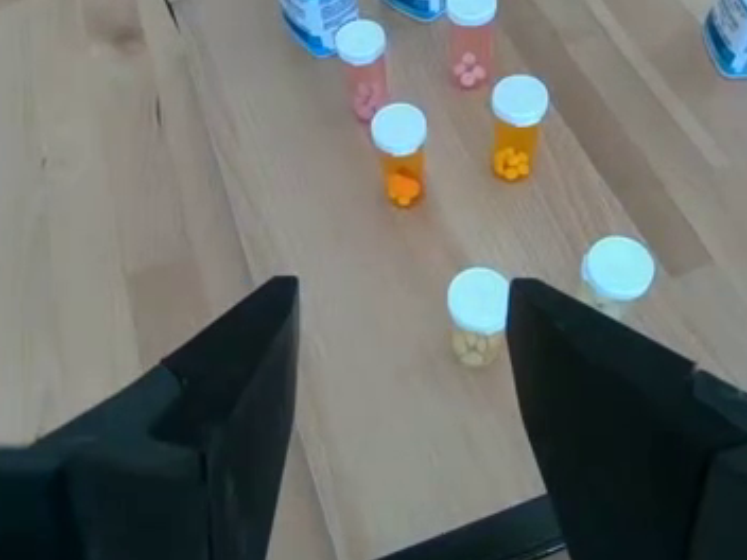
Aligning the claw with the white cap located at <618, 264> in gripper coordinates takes 10.4 centimeters to the right and 6.9 centimeters down.
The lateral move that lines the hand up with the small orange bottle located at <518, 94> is 7.6 centimeters to the right.
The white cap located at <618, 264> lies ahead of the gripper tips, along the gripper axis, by 16.0 centimeters.
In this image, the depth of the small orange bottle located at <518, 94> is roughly 33.3 centimeters.
